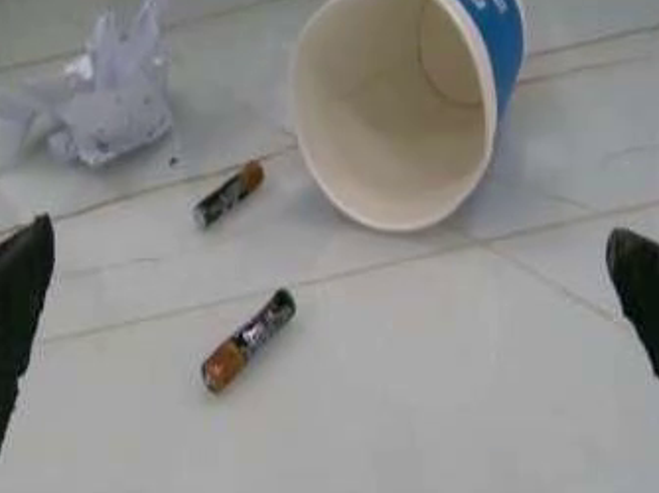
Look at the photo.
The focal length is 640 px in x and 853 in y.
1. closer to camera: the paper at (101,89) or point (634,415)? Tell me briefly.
Point (634,415), by the look of it.
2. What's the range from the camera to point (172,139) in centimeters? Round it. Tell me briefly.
Approximately 42 centimetres.
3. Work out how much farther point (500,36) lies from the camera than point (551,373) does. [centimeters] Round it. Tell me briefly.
Estimated 7 centimetres.
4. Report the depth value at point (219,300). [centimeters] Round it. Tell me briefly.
Close to 28 centimetres.
